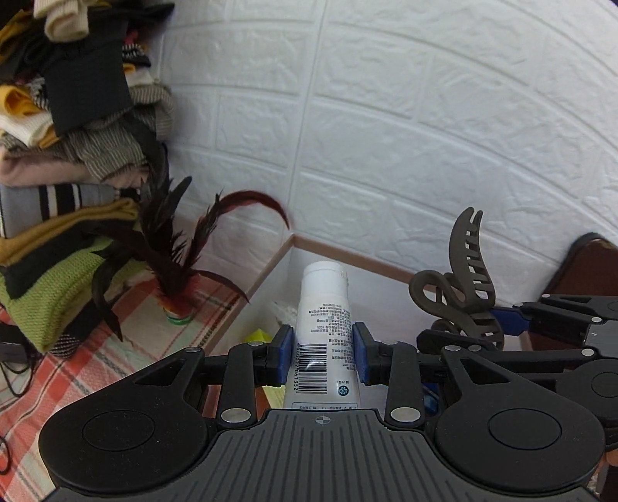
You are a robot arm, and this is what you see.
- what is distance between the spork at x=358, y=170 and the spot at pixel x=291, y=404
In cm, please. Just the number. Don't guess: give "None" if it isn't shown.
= None
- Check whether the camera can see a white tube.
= yes
